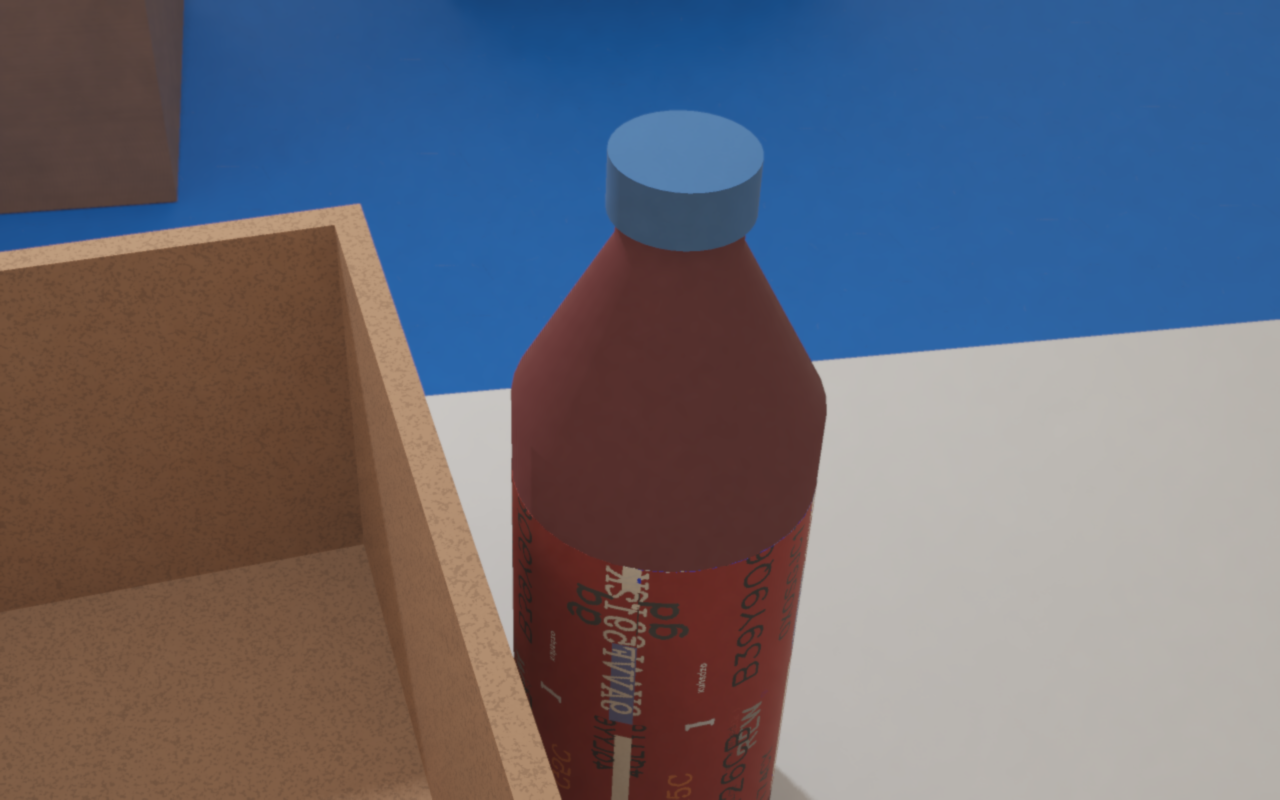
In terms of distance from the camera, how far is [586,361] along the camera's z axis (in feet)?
1.09

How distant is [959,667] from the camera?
1.594 ft

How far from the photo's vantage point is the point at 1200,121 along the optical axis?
2007 millimetres

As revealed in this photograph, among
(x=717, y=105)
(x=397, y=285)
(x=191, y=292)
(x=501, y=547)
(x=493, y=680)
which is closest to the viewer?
(x=493, y=680)

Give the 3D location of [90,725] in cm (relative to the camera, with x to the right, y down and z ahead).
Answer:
(-14.9, 8.8, 45.3)

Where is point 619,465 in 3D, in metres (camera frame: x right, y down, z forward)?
(-0.004, 0.013, 0.332)

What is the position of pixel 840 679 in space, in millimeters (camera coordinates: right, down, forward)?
(58, 80, 481)

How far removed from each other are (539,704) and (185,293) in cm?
14.3

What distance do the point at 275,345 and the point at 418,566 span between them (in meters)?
0.10

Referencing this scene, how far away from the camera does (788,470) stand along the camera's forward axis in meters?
0.34

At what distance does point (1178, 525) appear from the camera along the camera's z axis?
53.6cm

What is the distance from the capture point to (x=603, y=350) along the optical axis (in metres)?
0.33

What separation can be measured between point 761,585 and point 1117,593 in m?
0.20

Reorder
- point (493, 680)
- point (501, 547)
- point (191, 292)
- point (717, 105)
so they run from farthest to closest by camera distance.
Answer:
point (717, 105) → point (501, 547) → point (191, 292) → point (493, 680)

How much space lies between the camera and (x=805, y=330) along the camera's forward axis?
5.437 ft

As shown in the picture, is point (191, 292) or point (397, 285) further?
point (397, 285)

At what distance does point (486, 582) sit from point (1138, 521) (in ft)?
0.90

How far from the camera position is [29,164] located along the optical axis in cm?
172.0

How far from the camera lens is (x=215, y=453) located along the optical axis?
1.544 ft

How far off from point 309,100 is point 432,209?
0.902 feet

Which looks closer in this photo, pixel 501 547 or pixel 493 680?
pixel 493 680

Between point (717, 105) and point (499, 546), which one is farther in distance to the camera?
point (717, 105)

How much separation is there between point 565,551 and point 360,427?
126 millimetres
